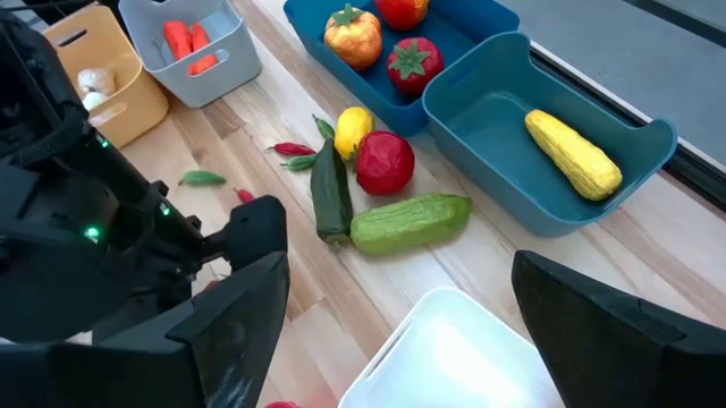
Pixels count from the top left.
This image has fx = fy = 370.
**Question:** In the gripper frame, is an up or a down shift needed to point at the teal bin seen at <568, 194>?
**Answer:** down

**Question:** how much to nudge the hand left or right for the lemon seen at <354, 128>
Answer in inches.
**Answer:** 1.1 inches to the left

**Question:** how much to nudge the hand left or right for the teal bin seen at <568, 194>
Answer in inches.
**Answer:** 7.8 inches to the right

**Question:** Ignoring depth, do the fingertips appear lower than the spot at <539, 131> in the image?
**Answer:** yes

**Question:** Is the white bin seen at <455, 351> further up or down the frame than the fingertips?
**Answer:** down

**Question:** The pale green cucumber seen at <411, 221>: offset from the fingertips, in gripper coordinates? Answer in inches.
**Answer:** 1.2 inches to the right, then 3.3 inches down, then 9.3 inches forward

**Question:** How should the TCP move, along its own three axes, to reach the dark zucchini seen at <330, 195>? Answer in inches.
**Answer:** 2.1 inches to the left, then 2.9 inches down, then 11.1 inches forward

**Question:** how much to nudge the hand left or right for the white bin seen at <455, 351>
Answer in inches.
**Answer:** 2.7 inches to the right

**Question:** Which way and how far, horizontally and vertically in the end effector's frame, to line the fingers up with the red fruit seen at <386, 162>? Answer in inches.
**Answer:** 0.2 inches to the right, then 1.3 inches down

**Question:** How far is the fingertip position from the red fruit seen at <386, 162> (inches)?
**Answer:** roughly 10.7 inches

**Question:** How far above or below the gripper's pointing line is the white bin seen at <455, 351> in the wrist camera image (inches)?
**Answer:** 7.4 inches down

